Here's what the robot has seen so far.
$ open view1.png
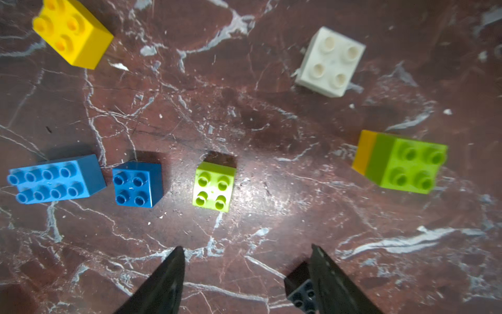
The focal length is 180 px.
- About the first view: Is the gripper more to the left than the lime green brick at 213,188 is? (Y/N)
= N
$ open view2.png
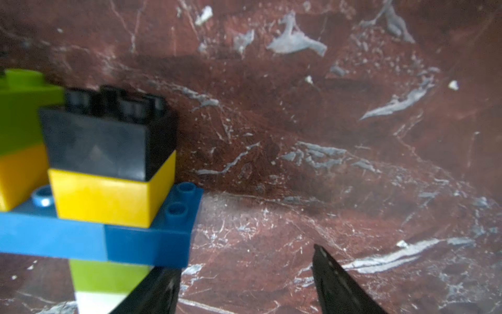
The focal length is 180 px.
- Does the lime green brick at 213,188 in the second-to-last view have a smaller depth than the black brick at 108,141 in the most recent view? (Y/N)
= N
